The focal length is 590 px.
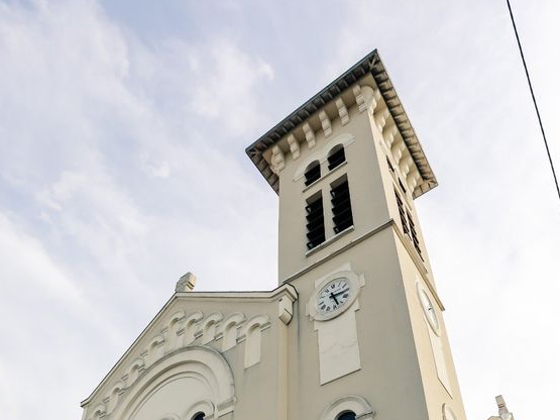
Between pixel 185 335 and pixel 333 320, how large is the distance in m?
5.13

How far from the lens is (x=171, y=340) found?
59.3ft

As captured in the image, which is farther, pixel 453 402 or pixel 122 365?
pixel 122 365

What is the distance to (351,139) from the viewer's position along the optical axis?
20.9m

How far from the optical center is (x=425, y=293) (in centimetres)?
1653

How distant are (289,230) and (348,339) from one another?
6068 mm

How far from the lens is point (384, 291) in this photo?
14515mm

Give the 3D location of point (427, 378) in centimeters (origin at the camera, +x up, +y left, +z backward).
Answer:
(-360, -316, -1263)

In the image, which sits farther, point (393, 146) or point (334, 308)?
point (393, 146)

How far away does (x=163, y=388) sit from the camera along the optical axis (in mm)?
16991

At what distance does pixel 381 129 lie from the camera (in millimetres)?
22732

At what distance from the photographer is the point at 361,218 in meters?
17.4

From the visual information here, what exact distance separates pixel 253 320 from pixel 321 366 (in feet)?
8.59

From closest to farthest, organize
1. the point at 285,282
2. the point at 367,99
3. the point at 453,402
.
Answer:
the point at 453,402 < the point at 285,282 < the point at 367,99

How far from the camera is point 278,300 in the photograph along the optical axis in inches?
628

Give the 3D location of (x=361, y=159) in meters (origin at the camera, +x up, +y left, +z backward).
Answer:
(1.70, -2.73, -19.65)

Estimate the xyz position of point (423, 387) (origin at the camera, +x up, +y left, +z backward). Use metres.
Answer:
(-3.60, -2.92, -12.00)

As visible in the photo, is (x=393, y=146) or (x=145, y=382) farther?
(x=393, y=146)

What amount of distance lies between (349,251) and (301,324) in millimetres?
2453

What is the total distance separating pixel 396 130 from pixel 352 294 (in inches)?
400

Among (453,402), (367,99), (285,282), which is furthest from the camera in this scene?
(367,99)

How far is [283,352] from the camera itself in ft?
48.6

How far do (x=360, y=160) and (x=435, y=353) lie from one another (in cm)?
731
